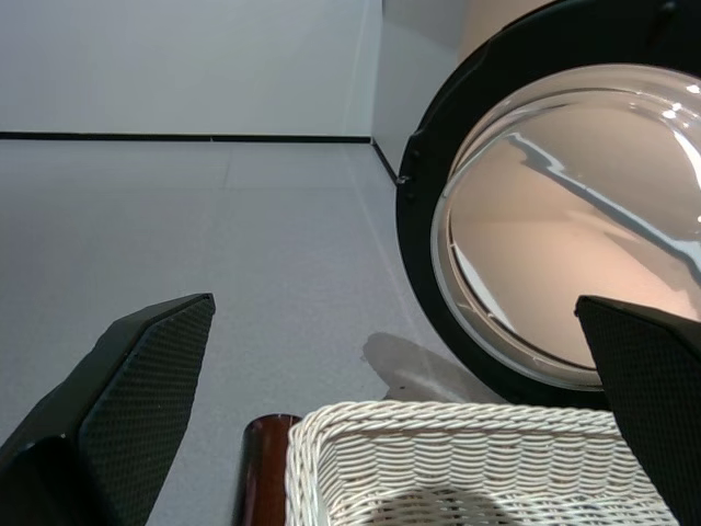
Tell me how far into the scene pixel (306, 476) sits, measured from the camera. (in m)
About 0.225 metres
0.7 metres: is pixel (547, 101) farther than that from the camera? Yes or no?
No
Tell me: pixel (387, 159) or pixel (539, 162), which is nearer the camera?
Pixel (539, 162)
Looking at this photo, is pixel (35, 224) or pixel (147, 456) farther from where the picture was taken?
Pixel (35, 224)
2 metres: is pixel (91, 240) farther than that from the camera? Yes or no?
No
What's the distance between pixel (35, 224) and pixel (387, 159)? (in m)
About 1.149 metres
